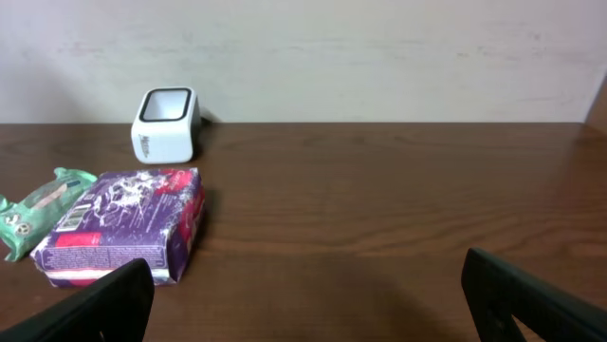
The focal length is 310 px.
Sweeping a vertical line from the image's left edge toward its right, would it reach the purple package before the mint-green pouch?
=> no
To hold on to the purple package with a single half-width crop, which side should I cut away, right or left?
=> right
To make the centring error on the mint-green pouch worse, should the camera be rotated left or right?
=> right
